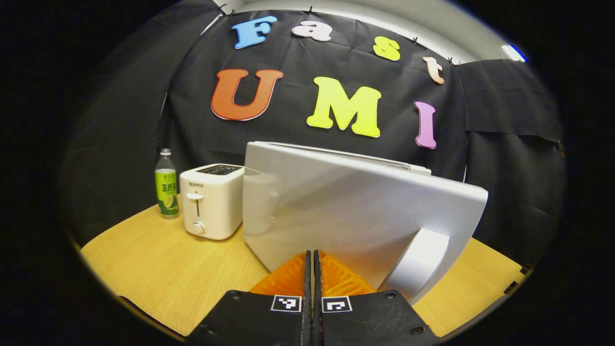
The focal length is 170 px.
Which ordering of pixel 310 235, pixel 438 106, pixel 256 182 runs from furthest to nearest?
pixel 438 106 → pixel 256 182 → pixel 310 235

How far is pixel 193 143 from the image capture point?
0.578 metres

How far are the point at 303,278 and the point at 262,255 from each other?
18.6cm

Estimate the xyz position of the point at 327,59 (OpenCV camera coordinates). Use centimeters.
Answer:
(8.3, -62.0, 64.3)

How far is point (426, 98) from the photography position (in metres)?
0.687

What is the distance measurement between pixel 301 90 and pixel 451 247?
0.741 meters

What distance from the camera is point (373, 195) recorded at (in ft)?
0.385

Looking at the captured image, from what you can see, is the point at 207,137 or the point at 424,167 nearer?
the point at 207,137

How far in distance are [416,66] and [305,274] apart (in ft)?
3.916

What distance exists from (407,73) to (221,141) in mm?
1022

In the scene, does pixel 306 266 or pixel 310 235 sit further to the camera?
pixel 310 235

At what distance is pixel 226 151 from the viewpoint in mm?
616

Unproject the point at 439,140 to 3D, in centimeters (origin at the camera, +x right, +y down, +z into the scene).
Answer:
(70.3, -20.6, 69.9)

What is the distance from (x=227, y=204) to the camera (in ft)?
1.012

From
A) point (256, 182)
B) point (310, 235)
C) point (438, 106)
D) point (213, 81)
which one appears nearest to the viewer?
point (310, 235)

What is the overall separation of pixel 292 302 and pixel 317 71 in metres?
0.836

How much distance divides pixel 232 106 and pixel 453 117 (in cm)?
117.2

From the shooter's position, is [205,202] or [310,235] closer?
[310,235]

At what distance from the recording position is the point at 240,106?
0.608 meters

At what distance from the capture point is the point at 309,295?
0.236 ft

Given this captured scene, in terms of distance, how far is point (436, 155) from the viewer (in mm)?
702

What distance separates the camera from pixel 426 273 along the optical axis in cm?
6.8

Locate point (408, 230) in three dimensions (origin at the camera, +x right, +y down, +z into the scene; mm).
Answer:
(69, 44, 96)
